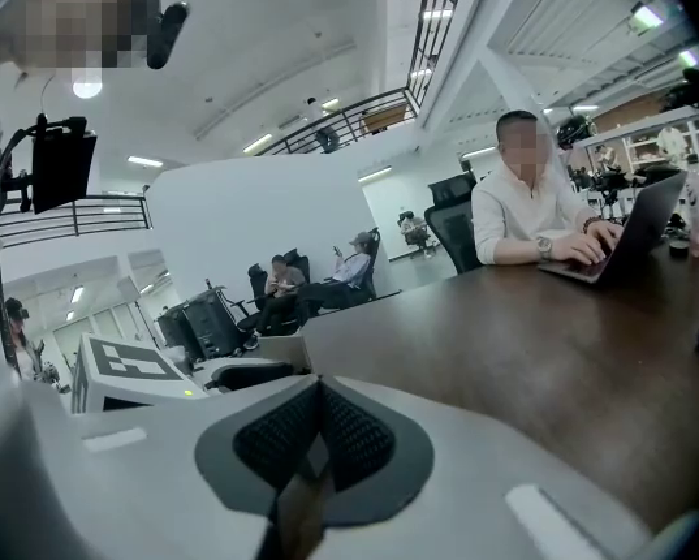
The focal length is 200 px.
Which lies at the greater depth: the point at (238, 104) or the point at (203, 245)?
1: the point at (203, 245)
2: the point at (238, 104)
2: the point at (238, 104)

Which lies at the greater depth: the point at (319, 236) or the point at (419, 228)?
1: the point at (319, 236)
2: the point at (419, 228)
2: the point at (419, 228)

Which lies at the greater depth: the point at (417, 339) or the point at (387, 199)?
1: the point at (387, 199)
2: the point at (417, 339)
1: the point at (387, 199)

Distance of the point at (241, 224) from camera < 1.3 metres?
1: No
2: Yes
1: No

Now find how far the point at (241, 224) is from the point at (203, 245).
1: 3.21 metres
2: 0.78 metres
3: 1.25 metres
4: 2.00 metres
2: 0.78 metres

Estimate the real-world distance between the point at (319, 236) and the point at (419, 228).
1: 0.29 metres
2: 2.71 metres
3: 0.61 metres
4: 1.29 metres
2: 2.71 metres

